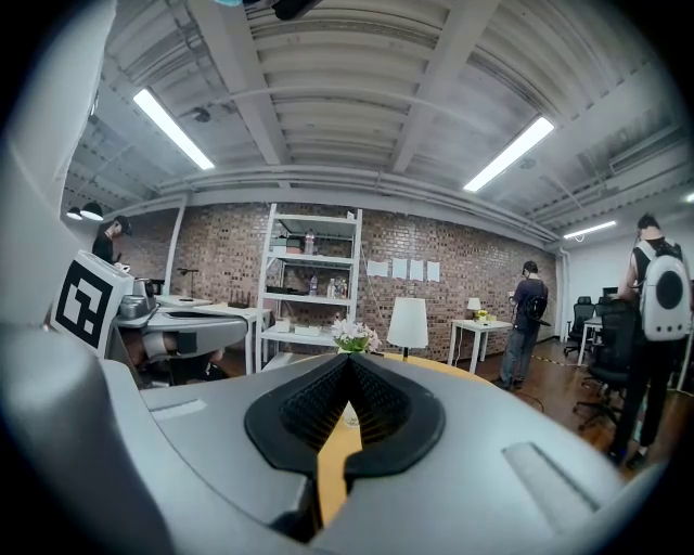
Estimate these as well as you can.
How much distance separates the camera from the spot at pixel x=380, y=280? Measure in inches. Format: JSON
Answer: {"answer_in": 88.2}
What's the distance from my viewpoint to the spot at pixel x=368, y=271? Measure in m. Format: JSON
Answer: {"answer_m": 2.238}
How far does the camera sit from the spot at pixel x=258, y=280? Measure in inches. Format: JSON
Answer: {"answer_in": 83.1}
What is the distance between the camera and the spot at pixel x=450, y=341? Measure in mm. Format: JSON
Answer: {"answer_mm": 2216}
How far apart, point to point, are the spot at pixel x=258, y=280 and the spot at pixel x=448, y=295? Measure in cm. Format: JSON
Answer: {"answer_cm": 283.1}
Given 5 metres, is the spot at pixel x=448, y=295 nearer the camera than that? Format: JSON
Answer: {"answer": true}
